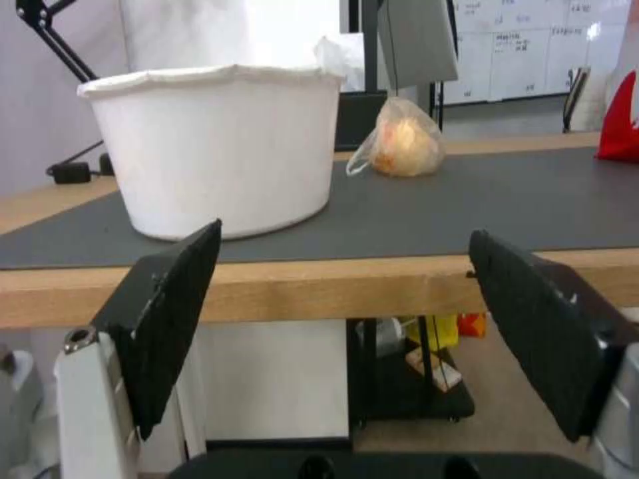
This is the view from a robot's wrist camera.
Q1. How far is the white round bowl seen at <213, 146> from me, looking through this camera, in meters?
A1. 0.231 meters

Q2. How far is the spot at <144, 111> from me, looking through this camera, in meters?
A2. 0.220 meters

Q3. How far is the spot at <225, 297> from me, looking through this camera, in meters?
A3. 0.214 meters

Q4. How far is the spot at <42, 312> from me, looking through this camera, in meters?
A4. 0.225 meters

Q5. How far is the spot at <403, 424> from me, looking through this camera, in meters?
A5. 1.161 meters

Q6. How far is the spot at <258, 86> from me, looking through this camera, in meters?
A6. 0.226 meters

